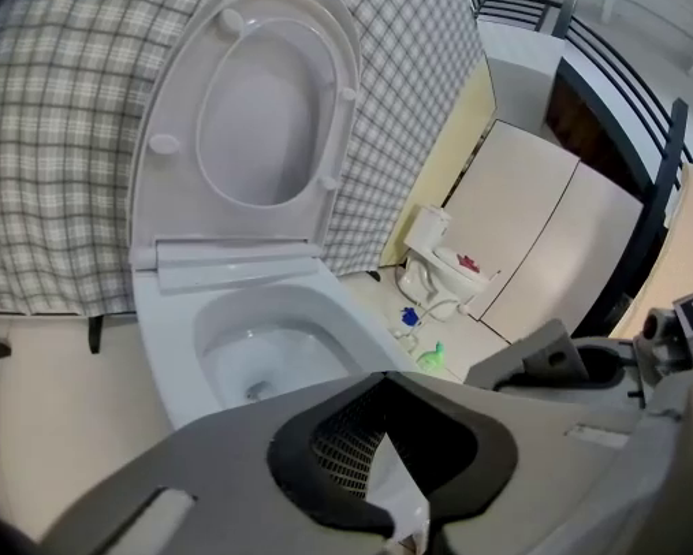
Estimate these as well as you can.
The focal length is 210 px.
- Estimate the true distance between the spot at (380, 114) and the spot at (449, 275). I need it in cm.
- 101 cm.
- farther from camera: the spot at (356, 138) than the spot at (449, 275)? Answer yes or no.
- No.
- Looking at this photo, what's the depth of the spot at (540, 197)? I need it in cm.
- 120 cm.
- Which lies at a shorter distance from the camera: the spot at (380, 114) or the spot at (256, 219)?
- The spot at (256, 219).
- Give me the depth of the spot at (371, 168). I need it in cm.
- 85 cm.
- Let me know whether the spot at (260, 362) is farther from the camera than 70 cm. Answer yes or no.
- No.
